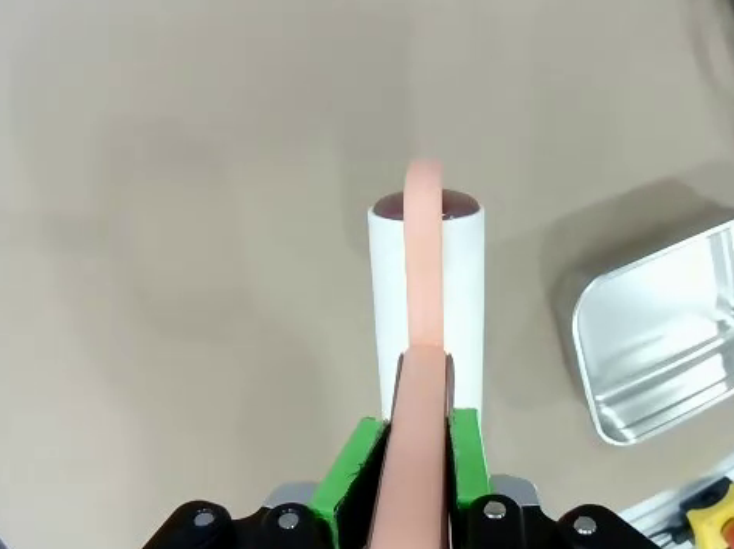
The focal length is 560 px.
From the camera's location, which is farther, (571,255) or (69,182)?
(571,255)

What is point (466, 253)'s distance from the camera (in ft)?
0.61

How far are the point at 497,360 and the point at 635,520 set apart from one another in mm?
420

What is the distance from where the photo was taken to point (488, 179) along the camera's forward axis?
1.145 feet

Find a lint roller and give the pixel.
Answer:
[427,286]

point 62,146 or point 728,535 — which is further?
point 728,535

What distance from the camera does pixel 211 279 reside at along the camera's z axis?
35.4 centimetres

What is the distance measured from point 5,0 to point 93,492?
0.37 meters

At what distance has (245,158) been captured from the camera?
13.26 inches

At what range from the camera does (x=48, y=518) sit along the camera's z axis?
39.4 cm

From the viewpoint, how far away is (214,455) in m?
0.39

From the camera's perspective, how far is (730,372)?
1.161 feet

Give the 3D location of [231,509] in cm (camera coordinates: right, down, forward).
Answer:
(-10.5, 17.8, 39.8)

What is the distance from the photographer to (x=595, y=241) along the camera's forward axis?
1.194 feet

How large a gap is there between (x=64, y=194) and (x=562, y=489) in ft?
1.41

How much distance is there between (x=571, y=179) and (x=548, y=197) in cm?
2.1

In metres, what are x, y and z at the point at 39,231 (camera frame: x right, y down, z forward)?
(-0.222, -0.030, 0.338)

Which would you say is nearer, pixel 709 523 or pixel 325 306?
pixel 325 306
